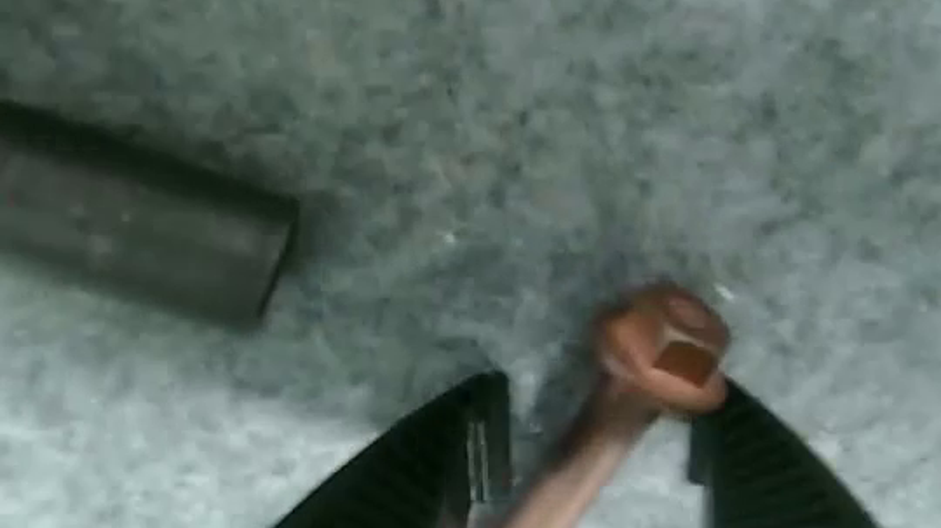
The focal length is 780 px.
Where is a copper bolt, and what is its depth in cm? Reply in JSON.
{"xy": [654, 347], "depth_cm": 10.0}
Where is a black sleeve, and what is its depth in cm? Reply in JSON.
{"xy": [138, 222], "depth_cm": 8.6}
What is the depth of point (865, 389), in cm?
12.8
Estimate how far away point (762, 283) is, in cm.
11.6
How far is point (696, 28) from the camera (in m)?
0.098
